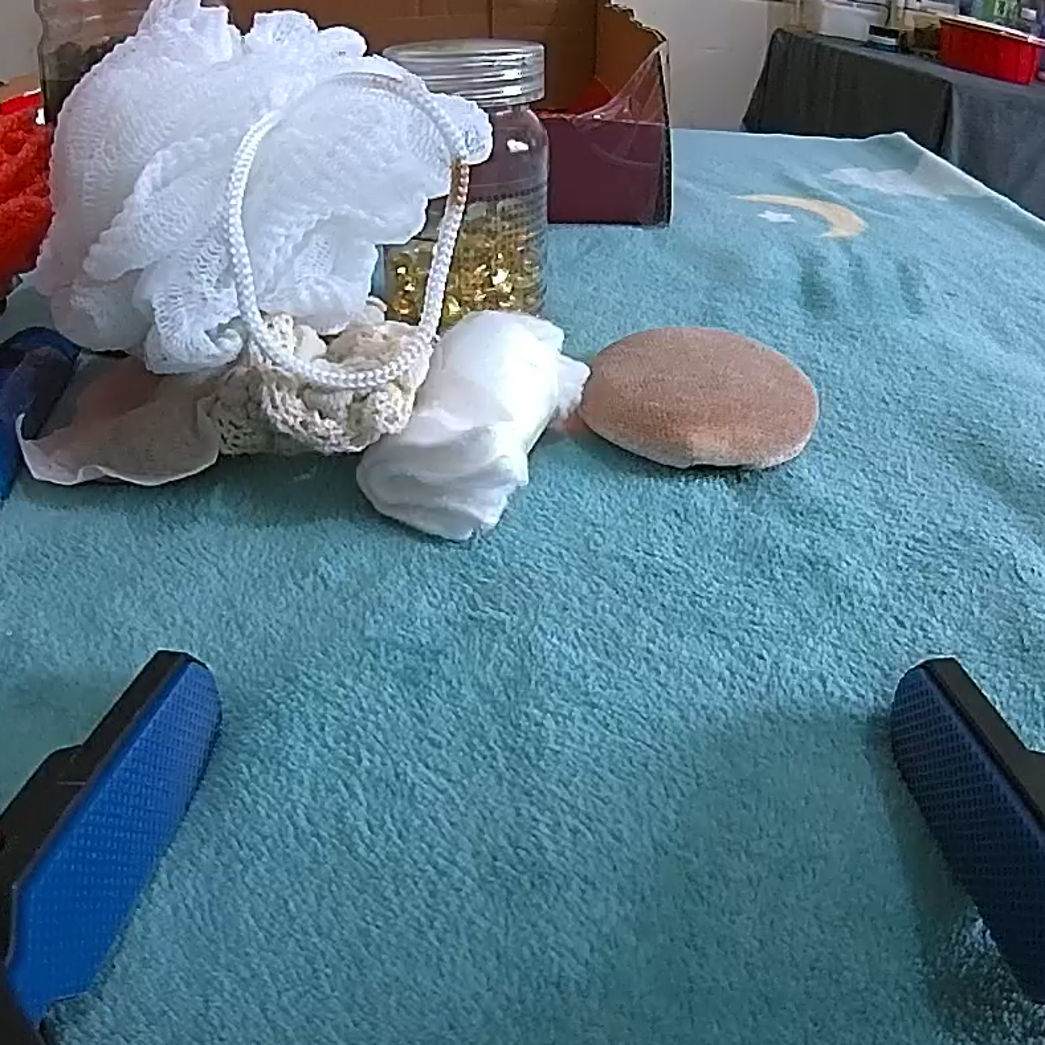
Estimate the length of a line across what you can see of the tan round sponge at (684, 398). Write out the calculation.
Real span: about 5.1 cm
Edge pixels: (583, 398), (816, 398)
Span in the image = 816 - 583 = 233 px
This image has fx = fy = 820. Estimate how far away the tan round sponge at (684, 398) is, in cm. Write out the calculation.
Distance from the camera = focal length * real span / span in the image = 820 * 5.1 / 233 = 17.9 cm
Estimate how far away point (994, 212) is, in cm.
35.8
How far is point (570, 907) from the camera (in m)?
0.083
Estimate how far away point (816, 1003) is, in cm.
7.1
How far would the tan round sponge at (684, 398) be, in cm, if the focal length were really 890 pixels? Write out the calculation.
Distance from the camera = focal length * real span / span in the image = 890 * 5.1 / 233 = 19.5 cm
